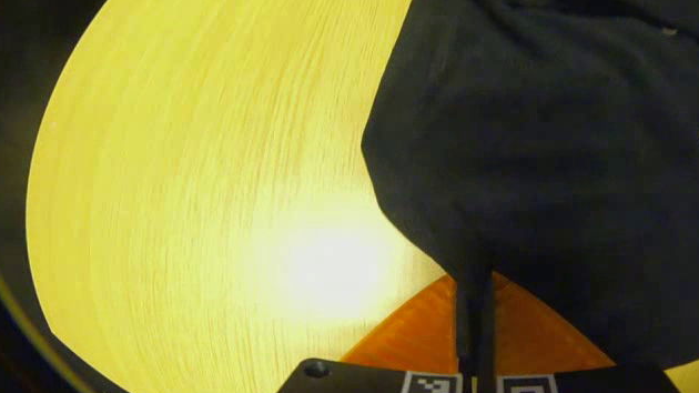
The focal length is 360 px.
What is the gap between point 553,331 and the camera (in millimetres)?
87

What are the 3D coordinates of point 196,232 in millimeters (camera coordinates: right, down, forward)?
(-82, 24, 174)

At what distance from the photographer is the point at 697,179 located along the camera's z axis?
0.111 m

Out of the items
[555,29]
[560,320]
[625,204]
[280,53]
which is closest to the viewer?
[560,320]

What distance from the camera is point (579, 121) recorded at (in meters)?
0.136

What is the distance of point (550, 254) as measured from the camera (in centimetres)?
12.5

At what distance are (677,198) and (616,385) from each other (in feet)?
0.413

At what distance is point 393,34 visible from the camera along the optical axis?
7.17 inches

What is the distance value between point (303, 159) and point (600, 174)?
0.464 ft

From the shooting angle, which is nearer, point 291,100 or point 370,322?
point 370,322

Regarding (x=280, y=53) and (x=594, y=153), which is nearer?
(x=594, y=153)

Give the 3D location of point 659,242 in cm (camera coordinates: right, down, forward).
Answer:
(13.3, 3.2, 11.2)

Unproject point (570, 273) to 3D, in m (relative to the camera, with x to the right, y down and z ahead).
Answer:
(0.086, 0.041, 0.121)

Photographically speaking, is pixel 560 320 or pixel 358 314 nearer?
pixel 560 320

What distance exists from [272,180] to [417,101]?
8.3 cm

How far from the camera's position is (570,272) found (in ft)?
0.399

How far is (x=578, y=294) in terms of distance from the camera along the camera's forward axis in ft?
0.389

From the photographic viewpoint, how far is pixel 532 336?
87 millimetres

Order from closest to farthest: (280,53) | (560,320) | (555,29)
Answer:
(560,320) < (555,29) < (280,53)

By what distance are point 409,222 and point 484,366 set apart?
0.257ft

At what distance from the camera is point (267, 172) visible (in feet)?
0.571

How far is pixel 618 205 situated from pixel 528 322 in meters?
0.080

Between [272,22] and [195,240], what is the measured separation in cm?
15.3
